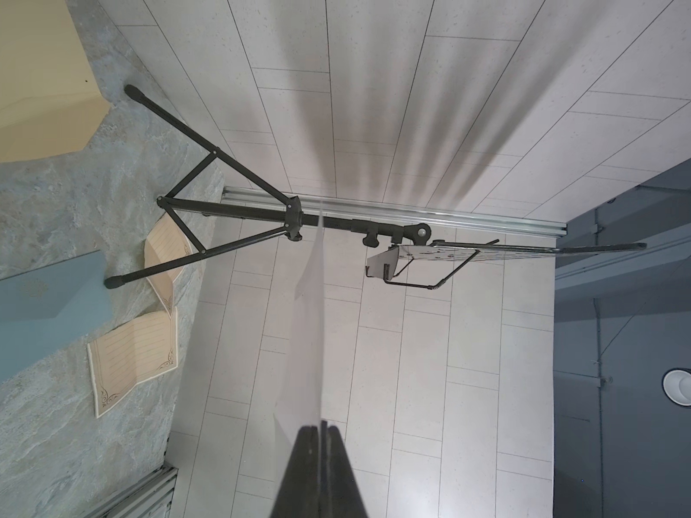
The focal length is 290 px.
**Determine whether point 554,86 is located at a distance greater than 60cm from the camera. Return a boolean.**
false

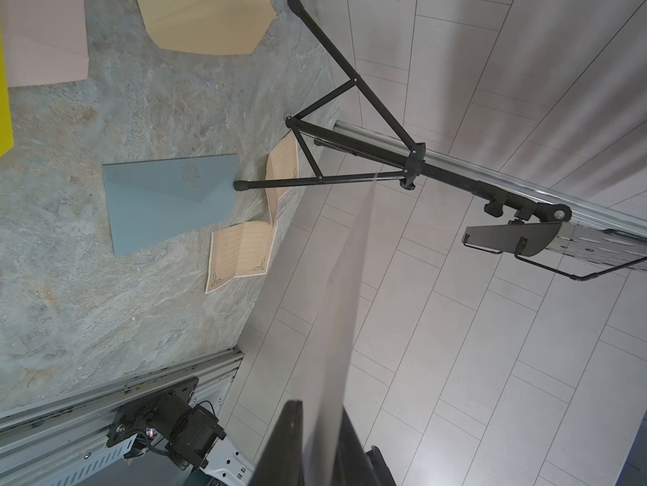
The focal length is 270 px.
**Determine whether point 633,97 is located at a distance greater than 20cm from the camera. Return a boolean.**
true

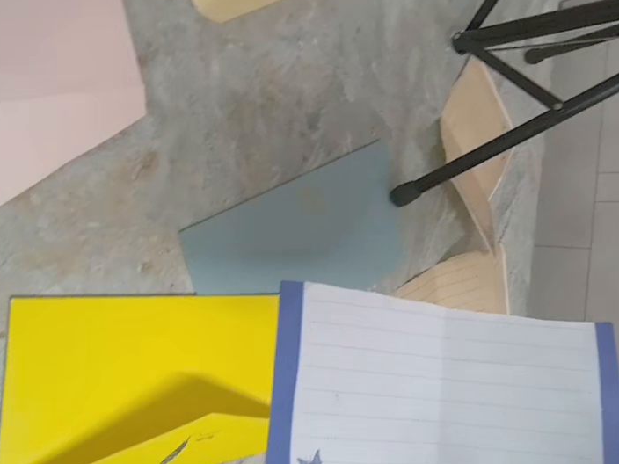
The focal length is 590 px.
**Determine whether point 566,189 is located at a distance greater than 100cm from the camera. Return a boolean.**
false

